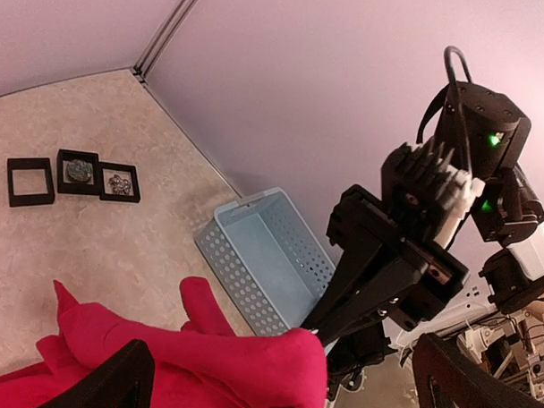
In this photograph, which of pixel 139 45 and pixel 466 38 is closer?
pixel 466 38

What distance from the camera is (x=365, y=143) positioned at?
1.913 ft

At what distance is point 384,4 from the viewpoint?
461 mm

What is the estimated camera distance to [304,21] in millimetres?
531

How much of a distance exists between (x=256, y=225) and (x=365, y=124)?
300 millimetres

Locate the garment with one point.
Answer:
(206, 369)

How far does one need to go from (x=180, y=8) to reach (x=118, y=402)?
0.733 meters

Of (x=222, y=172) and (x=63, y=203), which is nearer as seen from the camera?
(x=63, y=203)

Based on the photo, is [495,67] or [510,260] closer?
[510,260]

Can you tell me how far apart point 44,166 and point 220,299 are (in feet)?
1.155

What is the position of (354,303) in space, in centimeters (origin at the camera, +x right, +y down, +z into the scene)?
(4.6, 5.6, 16.6)

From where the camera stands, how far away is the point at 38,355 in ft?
0.866

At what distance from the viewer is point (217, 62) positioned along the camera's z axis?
2.077 ft

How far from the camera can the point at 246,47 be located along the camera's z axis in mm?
597

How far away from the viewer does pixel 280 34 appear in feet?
1.836

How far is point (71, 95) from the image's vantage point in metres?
0.487

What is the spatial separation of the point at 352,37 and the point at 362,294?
1.661 ft

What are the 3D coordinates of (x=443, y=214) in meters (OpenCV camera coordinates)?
(0.071, 0.005, 0.117)
